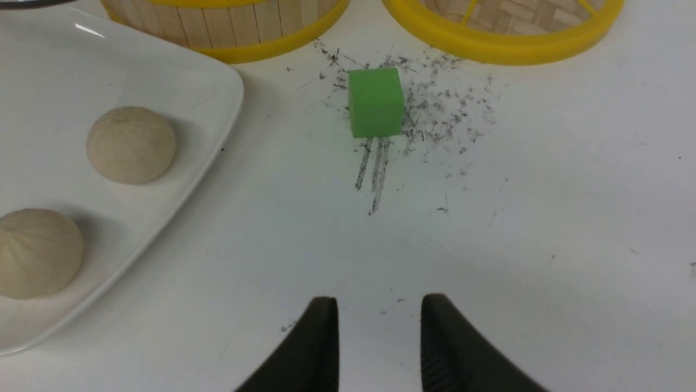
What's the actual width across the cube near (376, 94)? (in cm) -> 3.7
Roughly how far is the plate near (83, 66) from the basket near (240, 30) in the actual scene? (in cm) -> 12.4
